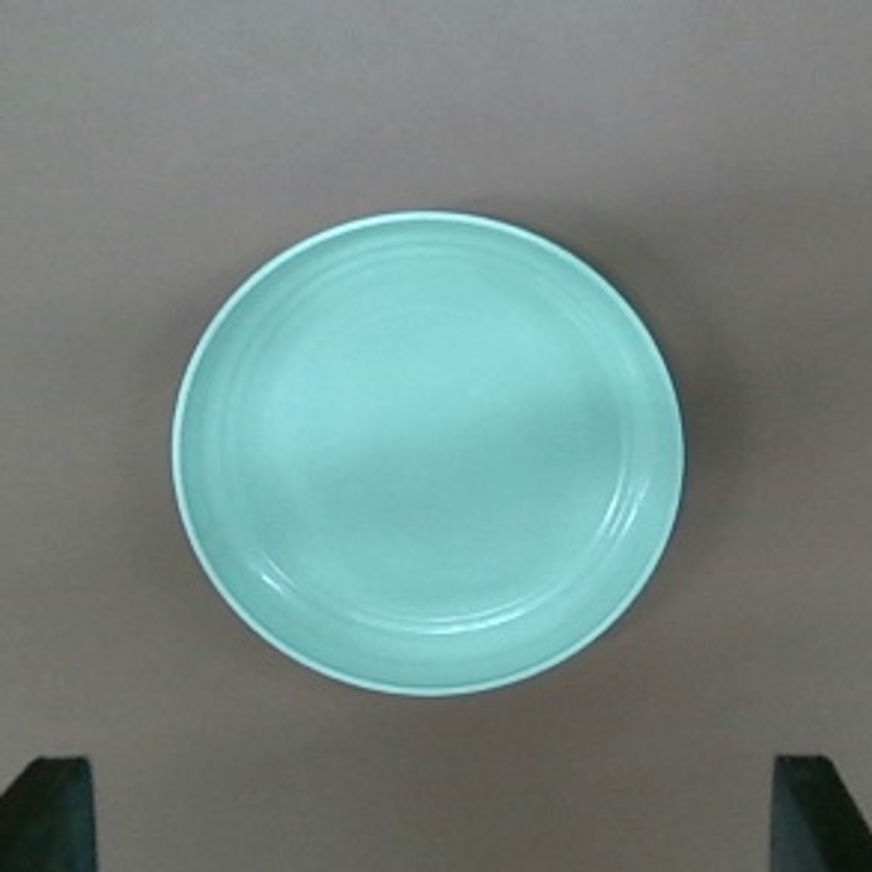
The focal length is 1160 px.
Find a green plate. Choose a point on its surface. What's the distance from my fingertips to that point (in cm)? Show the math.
Where the fingertips would meet: pixel (436, 782), depth ~ 16.4 cm
Green plate: pixel (430, 438), depth ~ 46.9 cm
Ahead = object depth - fingertip depth = 46.9 - 16.4 = 30.5 cm
Right of the fingertips ~ -2.2 cm
Down from the fingertips ~ -2.5 cm
Total distance = sqrt(ahead**2 + right**2 + down**2) = sqrt(30.5**2 + (-2.2)**2 + (-2.5)**2) = 30.7 cm
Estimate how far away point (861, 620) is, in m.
0.50
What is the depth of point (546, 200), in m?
0.45
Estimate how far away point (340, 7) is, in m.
0.43
